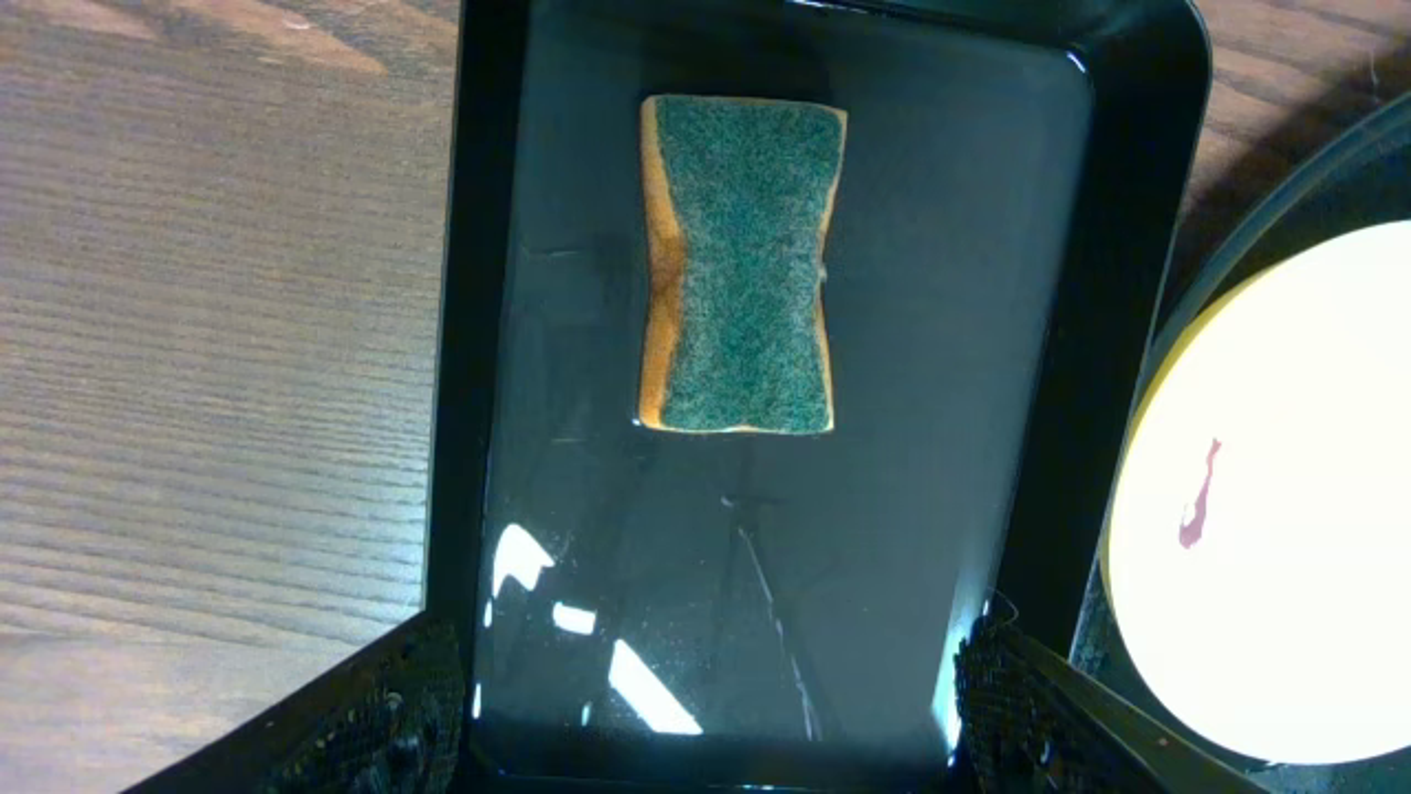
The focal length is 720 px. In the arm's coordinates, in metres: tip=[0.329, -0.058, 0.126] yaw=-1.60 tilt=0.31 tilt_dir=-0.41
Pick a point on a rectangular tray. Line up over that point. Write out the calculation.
Rectangular tray: pixel (949, 444)
Going straight down, the gripper lands at: (658, 435)
Offset right in the picture ~ 0.095 m
Offset up in the picture ~ -0.004 m
Picture right, in the arm's axes = (cos(yaw), sin(yaw)) = (cos(-1.60), sin(-1.60)) = (-0.029, -1.000)
Picture up, in the arm's axes = (-sin(yaw), cos(yaw)) = (1.000, -0.029)
Move = offset right * picture right + offset up * picture up = 0.095 * (-0.029, -1.000) + (-0.004) * (1.000, -0.029) = (-0.007, -0.095) m
New position = tip + move = (0.329, -0.058) + (-0.007, -0.095) = (0.322, -0.153) m
Distance to move = sqrt((-0.007)**2 + (-0.095)**2) = 0.095 m
Lined up to begin with (within 0.02 m)? 0.095 >= 0.02, so no
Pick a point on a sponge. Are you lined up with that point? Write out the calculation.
Sponge: pixel (744, 265)
Going straight down, the gripper lands at: (658, 435)
Offset right in the picture ~ 0.021 m
Offset up in the picture ~ 0.052 m
Picture right, in the arm's axes = (cos(yaw), sin(yaw)) = (cos(-1.60), sin(-1.60)) = (-0.029, -1.000)
Picture up, in the arm's axes = (-sin(yaw), cos(yaw)) = (1.000, -0.029)
Move = offset right * picture right + offset up * picture up = 0.021 * (-0.029, -1.000) + 0.052 * (1.000, -0.029) = (0.051, -0.023) m
New position = tip + move = (0.329, -0.058) + (0.051, -0.023) = (0.380, -0.081) m
Distance to move = sqrt(0.051**2 + (-0.023)**2) = 0.056 m
Lined up (within 0.02 m)? 0.056 >= 0.02, so no
